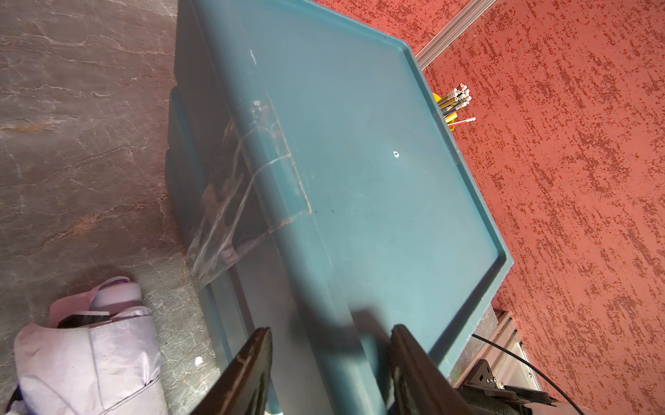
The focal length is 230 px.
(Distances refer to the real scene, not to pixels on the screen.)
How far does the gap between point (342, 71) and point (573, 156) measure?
644 millimetres

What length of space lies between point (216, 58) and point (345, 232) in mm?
87

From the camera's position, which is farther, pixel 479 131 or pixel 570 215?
pixel 479 131

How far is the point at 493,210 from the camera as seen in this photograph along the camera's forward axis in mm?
641

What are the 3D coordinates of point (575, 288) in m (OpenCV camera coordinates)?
(0.558, 0.177, 0.529)

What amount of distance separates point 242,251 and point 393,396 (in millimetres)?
85

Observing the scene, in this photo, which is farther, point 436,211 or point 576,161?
point 576,161

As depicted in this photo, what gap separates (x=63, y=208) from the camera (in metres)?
0.214

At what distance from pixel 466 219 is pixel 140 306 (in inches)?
10.59

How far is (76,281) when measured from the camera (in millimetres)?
203

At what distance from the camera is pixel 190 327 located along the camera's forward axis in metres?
0.236

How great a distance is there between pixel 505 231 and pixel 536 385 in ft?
1.189

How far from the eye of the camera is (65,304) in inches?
6.89

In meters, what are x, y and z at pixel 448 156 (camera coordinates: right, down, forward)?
(0.099, -0.039, 0.195)

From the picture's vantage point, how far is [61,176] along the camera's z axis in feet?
0.722

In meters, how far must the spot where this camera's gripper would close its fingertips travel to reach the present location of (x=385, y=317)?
0.024

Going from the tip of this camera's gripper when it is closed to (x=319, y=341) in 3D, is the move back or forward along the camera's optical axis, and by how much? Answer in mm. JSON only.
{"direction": "back", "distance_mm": 18}

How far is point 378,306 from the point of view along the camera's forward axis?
97mm

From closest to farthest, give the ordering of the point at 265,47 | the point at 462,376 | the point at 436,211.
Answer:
the point at 265,47 < the point at 436,211 < the point at 462,376

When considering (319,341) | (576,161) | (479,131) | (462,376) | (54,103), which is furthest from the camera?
(479,131)

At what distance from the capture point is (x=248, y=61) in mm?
98

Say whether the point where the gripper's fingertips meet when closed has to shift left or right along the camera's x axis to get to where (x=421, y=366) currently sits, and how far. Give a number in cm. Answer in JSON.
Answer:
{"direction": "right", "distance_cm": 2.8}

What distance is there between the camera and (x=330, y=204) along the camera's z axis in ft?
0.336

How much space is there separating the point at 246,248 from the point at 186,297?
0.615 ft

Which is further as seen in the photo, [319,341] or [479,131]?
[479,131]

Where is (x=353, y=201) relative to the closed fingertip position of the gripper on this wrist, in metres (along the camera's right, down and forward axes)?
(0.011, -0.052, 0.016)

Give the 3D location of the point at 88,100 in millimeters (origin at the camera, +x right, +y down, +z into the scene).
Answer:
(-261, -107, 251)
